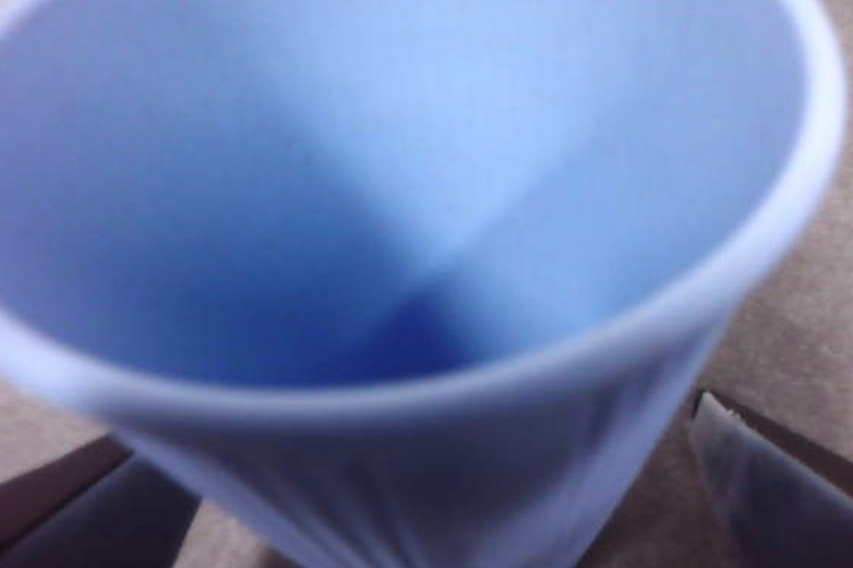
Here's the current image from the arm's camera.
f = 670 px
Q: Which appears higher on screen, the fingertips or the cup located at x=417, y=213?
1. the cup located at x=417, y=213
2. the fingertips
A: 1.
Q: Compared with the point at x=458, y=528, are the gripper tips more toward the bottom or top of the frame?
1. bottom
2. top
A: 2.
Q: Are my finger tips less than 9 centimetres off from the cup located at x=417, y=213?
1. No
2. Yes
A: 2.
